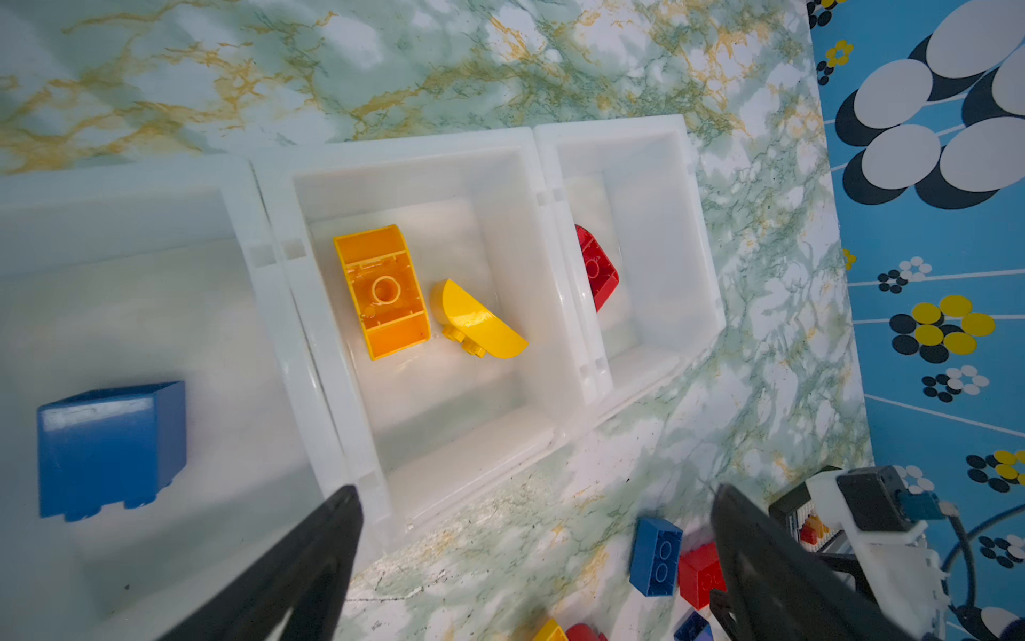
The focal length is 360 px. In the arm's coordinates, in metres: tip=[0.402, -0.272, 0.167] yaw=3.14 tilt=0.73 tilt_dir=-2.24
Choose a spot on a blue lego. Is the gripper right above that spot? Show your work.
Blue lego: at (660, 537)
Spot straight below the gripper: (414, 404)
Gap right in the picture ~ 0.197 m
Gap up in the picture ~ -0.117 m
Picture right, in the arm's axes = (cos(yaw), sin(yaw)) = (cos(3.14), sin(3.14)) = (-1.000, 0.002)
Picture up, in the arm's axes = (-sin(yaw), cos(yaw)) = (-0.002, -1.000)
Move = gap right * picture right + gap up * picture up = 0.197 * (-1.000, 0.002) + (-0.117) * (-0.002, -1.000) = (-0.197, 0.117) m
Target = tip + move = (0.402, -0.272) + (-0.197, 0.117) = (0.205, -0.155) m
Length of the move = sqrt((-0.197)**2 + 0.117**2) = 0.229 m
Lined up (within 0.02 m)? 0.229 >= 0.02, so no
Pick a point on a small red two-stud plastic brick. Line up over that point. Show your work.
Small red two-stud plastic brick: at (699, 572)
Spot straight below the gripper: (414, 404)
Gap right in the picture ~ 0.238 m
Gap up in the picture ~ -0.153 m
Picture right, in the arm's axes = (cos(yaw), sin(yaw)) = (cos(3.14), sin(3.14)) = (-1.000, 0.002)
Picture up, in the arm's axes = (-sin(yaw), cos(yaw)) = (-0.002, -1.000)
Move = gap right * picture right + gap up * picture up = 0.238 * (-1.000, 0.002) + (-0.153) * (-0.002, -1.000) = (-0.238, 0.153) m
Target = tip + move = (0.402, -0.272) + (-0.238, 0.153) = (0.164, -0.119) m
Length of the move = sqrt((-0.238)**2 + 0.153**2) = 0.283 m
Lined up before moving (within 0.02 m)? 0.283 >= 0.02, so no
